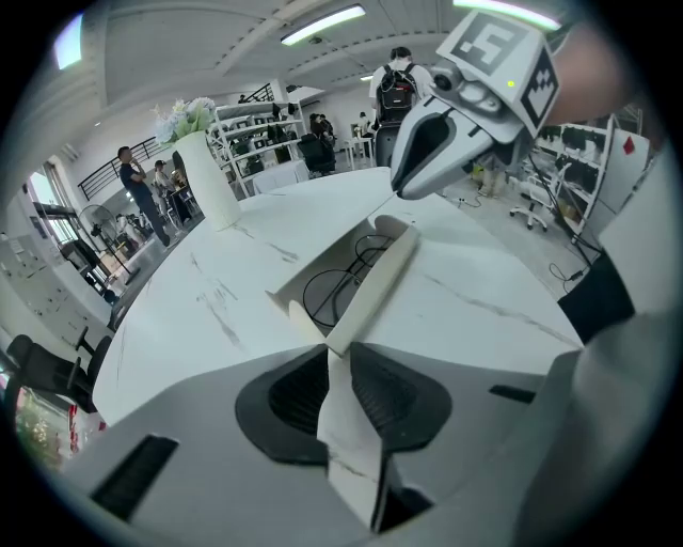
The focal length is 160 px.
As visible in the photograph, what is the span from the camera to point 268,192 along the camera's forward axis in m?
0.51

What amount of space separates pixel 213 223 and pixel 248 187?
106.80 inches

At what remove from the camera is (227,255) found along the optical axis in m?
0.25

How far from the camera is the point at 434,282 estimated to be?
143 millimetres

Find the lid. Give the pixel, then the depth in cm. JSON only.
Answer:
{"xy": [376, 279], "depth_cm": 14.5}

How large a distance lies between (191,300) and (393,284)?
273 mm

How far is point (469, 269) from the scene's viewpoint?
144mm

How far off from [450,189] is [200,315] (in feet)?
10.46

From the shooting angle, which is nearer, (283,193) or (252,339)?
(252,339)

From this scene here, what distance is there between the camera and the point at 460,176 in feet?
0.38

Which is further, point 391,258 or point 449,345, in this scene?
point 391,258

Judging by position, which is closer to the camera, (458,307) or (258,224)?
(458,307)

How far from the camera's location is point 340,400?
0.09 meters

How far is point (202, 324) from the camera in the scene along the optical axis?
153mm

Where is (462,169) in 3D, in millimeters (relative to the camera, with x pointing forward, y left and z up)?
(106, -109, 88)

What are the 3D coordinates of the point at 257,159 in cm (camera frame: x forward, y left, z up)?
(255.5, 156.3, 211.8)

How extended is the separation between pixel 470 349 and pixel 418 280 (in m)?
0.08

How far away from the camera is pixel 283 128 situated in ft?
8.74
